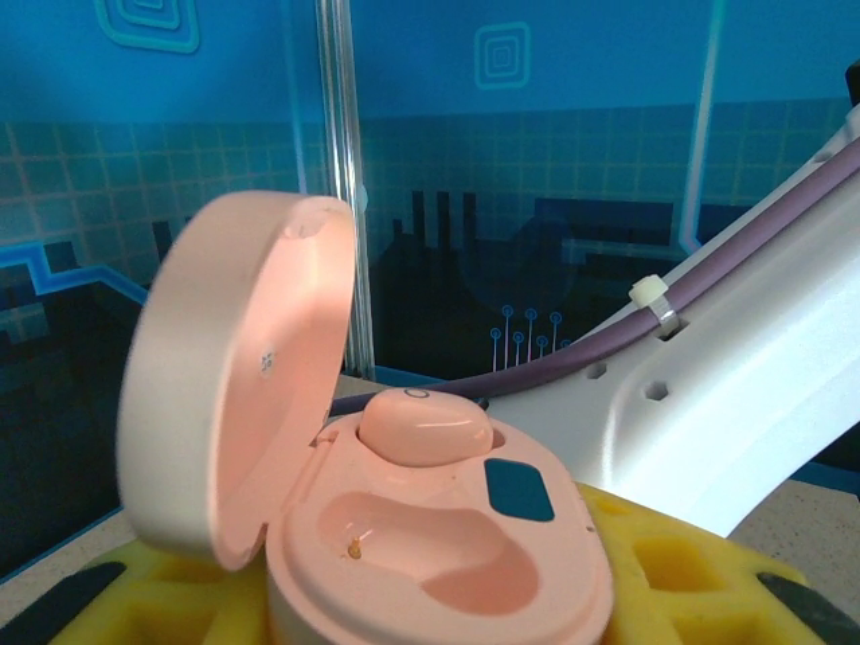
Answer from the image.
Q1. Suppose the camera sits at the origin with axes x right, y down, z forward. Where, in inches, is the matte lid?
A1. [-0.8, -0.1, 2.0]

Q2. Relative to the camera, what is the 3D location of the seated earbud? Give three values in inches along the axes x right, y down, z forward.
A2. [-0.1, 0.6, 3.0]

